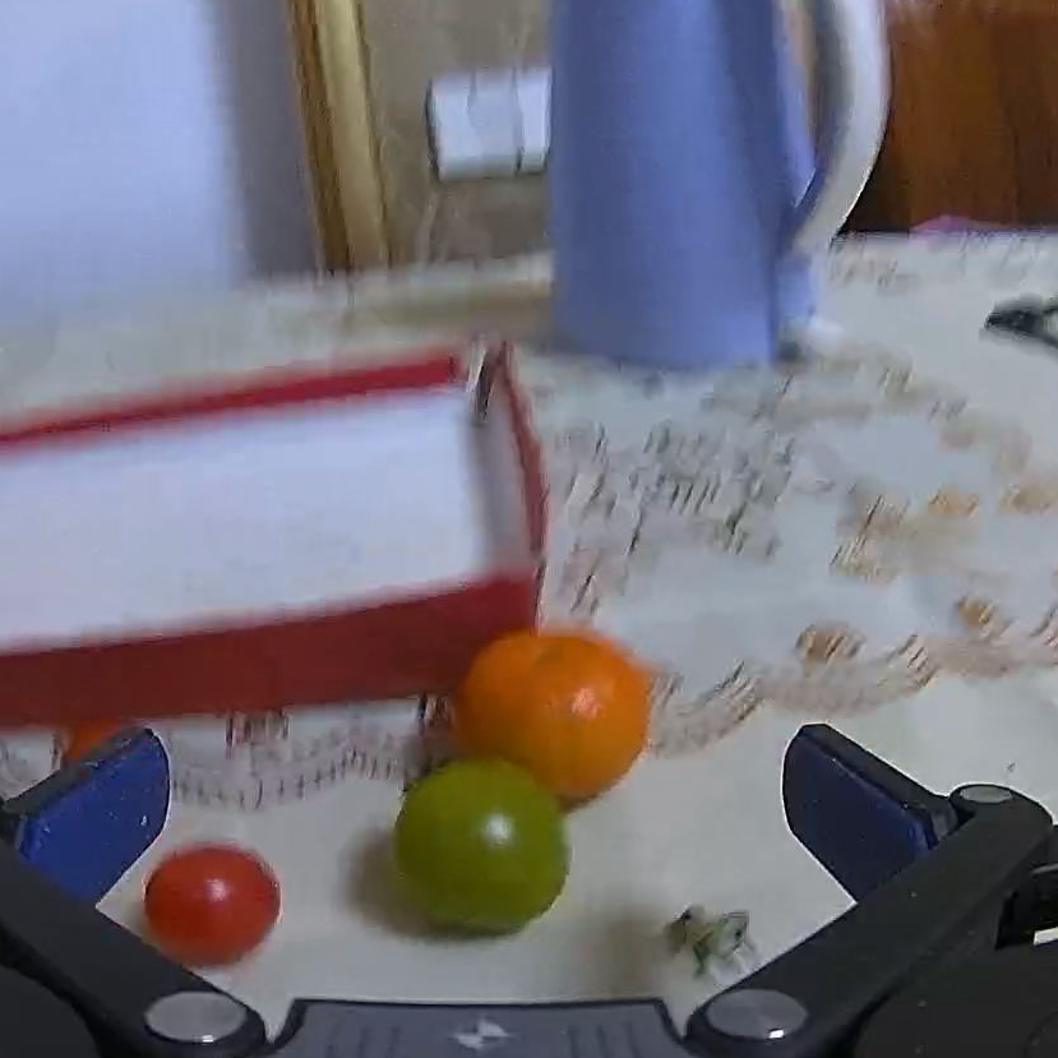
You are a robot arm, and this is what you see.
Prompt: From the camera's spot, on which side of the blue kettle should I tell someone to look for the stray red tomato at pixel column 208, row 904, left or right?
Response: Left.

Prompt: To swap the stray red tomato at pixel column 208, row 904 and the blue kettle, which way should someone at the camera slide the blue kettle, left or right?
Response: Left.

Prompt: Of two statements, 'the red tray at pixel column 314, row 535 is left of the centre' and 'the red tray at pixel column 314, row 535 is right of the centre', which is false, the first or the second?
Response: The second.

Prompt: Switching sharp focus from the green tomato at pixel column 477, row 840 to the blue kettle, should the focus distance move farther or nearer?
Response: Farther.

